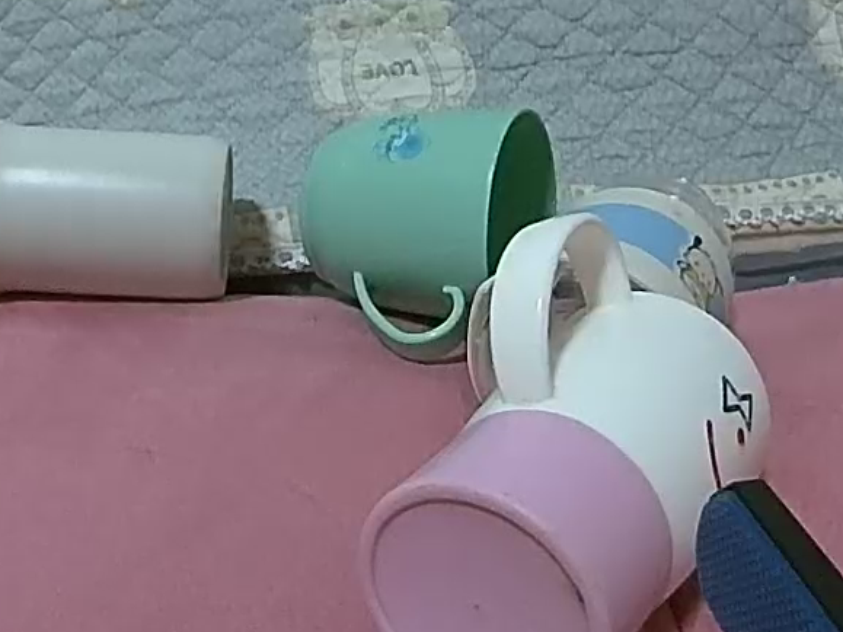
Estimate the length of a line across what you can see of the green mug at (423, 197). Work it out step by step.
Physical size ≈ 9.2 cm
Endpoints: (351, 301), (484, 110)
Size in pixels = √((484 − 351)² + (301 − 110)²) = 233 px
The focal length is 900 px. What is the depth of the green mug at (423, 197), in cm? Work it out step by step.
Depth = focal length × physical size / size in pixels = 900 × 9.2 / 233 = 35.5 cm
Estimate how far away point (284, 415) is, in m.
0.305
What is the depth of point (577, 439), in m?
0.186
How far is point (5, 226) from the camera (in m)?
0.368
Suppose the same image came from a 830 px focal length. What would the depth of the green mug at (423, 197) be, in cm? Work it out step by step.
Depth = focal length × physical size / size in pixels = 830 × 9.2 / 233 = 32.8 cm
